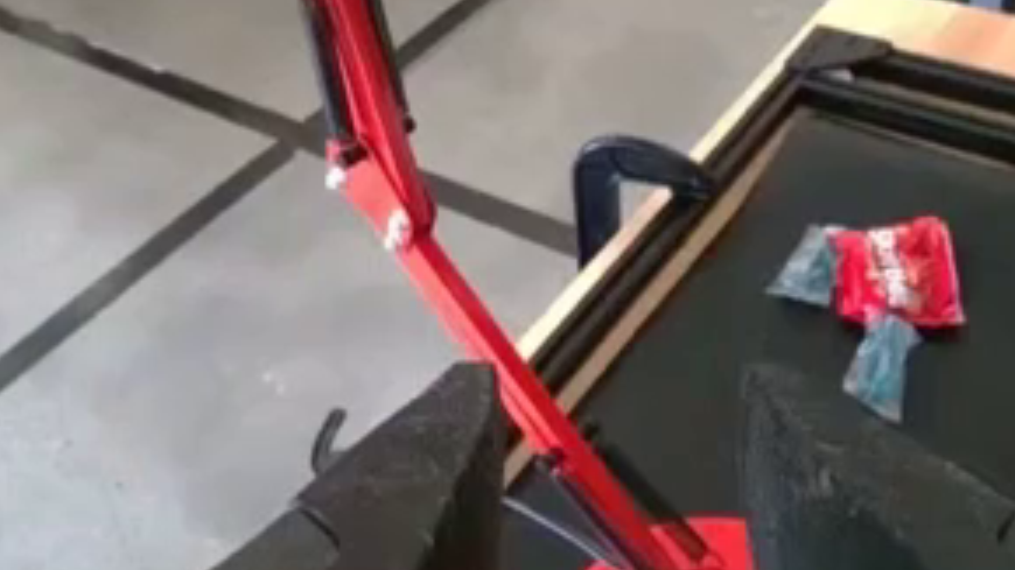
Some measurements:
The physical width of the red wrapper near (897, 257) comes out to 6.7 cm.
The red wrapper near (897, 257) has a depth from the camera of 68.3 cm.
